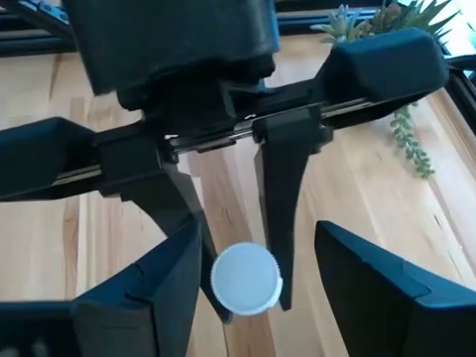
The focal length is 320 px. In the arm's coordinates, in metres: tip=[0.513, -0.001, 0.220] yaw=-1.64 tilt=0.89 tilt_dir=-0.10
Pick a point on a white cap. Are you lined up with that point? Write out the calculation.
White cap: pixel (245, 278)
Where the gripper would land, going straight down: (258, 250)
Gap right in the picture ≈ -0.005 m
Gap up in the picture ≈ -0.010 m
Picture right, in the arm's axes = (cos(yaw), sin(yaw)) = (cos(-1.64), sin(-1.64)) = (-0.069, -0.998)
Picture up, in the arm's axes = (-sin(yaw), cos(yaw)) = (0.998, -0.069)
Move = gap right × picture right + gap up × picture up = -0.005 × (-0.069, -0.998) + (-0.010) × (0.998, -0.069) = (-0.010, 0.006) m
New position = tip + move = (0.513, -0.001) + (-0.010, 0.006) = (0.503, 0.005) m
Distance to move = √((-0.010)² + 0.006²) = 0.012 m
Lined up (within 0.02 m)? 0.012 < 0.02, so yes
